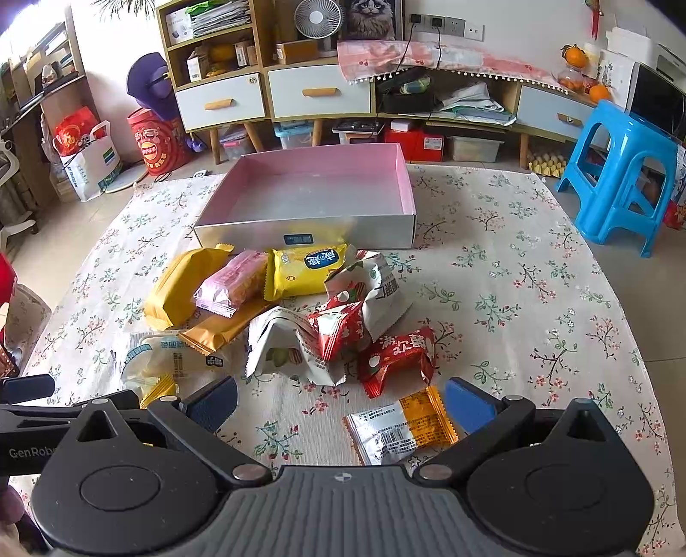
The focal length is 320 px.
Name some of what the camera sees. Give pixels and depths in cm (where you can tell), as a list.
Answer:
- empty pink-lined box [405,180]: 36.3 cm
- white packet [287,351]: 22.8 cm
- table [535,274]: 31.7 cm
- silver-and-orange packet [403,426]: 21.1 cm
- blue plastic stool [618,171]

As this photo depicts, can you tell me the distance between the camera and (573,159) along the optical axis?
87.4cm

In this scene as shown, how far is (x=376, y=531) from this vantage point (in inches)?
1.61

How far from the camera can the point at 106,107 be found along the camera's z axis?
112.8 centimetres

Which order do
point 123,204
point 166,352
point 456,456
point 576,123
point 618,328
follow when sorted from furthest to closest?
point 123,204 > point 576,123 > point 618,328 > point 166,352 > point 456,456

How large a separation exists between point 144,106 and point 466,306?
144.9 cm

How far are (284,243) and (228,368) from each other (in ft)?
0.494

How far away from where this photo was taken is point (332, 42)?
0.929 m

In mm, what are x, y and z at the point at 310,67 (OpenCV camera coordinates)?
(-119, -810, 874)

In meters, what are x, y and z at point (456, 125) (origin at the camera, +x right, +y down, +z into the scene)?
(0.410, -0.651, 0.984)

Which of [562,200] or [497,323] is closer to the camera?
[497,323]

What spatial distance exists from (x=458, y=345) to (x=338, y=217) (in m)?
0.171

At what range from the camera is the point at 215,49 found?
35.44 inches

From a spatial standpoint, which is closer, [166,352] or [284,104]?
[166,352]

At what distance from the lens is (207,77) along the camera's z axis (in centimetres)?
91.9

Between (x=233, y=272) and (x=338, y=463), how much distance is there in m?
0.196

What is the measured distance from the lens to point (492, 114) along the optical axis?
36.09 inches

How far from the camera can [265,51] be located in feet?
2.799
